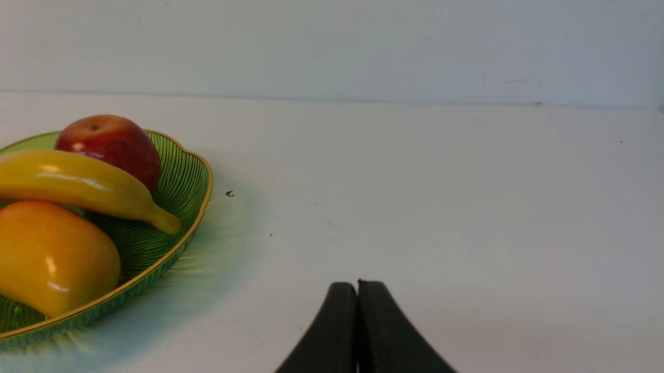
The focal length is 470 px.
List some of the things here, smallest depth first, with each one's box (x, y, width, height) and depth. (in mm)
1. orange mango: [0, 201, 120, 117], 281 mm
2. yellow banana: [0, 149, 181, 86], 313 mm
3. red apple: [54, 114, 107, 80], 356 mm
4. green bowl: [0, 130, 213, 220], 392 mm

